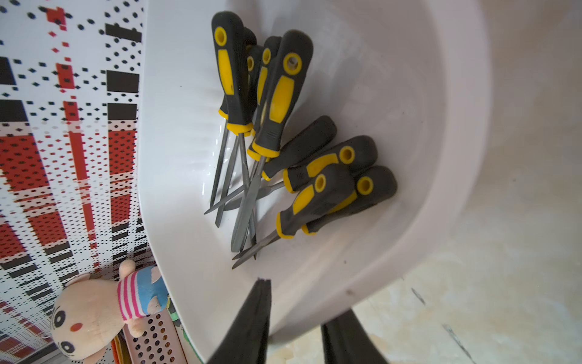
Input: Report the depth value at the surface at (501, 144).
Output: Looks like 7.8 cm.
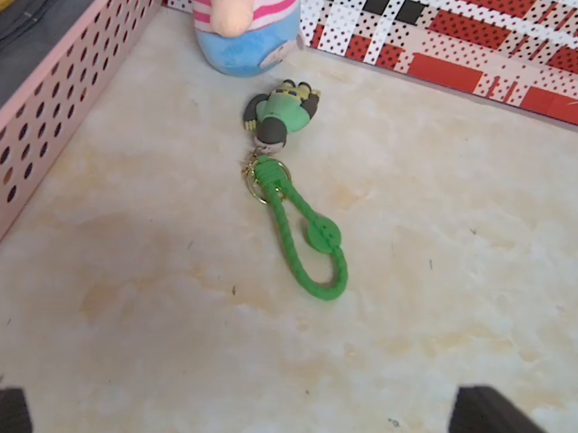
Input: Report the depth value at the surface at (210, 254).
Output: Looks like 26.9 cm.
